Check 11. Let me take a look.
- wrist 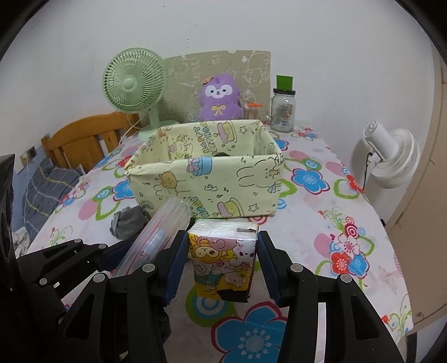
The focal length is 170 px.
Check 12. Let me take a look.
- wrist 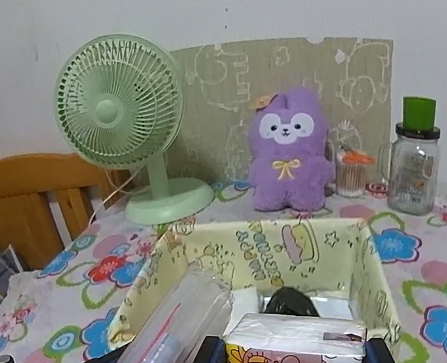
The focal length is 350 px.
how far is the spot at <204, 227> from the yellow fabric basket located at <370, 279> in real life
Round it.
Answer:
Around 17 centimeters.
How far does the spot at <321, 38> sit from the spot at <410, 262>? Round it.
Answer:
Around 43 centimeters.
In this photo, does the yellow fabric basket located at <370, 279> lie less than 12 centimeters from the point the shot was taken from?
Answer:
No.
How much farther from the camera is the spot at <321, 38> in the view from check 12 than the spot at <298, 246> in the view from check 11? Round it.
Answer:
38 centimeters.
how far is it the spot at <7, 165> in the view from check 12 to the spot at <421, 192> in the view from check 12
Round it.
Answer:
Around 101 centimeters.
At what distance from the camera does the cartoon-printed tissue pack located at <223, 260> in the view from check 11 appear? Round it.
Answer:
Around 12 centimeters.
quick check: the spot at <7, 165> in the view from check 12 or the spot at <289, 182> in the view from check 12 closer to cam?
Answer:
The spot at <289, 182> in the view from check 12.
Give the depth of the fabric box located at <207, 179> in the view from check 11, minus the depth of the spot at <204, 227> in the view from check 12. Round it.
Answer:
-14 centimeters.
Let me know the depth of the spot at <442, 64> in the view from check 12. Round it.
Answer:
Around 53 centimeters.
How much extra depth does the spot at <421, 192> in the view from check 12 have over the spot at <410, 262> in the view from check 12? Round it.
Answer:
Around 9 centimeters.
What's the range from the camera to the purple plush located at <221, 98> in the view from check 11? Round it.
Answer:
Around 50 centimeters.
